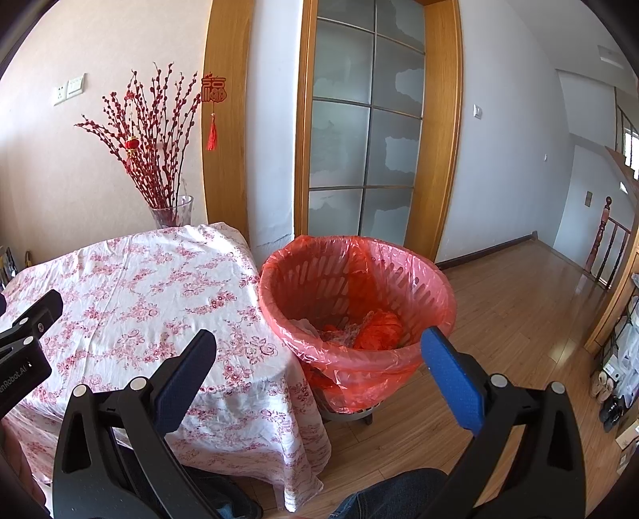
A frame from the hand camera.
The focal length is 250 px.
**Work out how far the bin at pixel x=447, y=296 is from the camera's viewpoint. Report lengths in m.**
Maybe 0.314 m.

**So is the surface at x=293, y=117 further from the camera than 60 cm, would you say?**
yes

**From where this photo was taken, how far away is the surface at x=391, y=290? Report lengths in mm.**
The camera is 456 mm from the surface at x=391, y=290.

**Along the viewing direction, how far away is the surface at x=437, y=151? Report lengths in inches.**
52.6 in, roughly.

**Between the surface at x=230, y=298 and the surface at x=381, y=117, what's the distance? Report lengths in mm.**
approx 1416 mm

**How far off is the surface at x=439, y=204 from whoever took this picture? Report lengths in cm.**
142.2 cm from the camera.

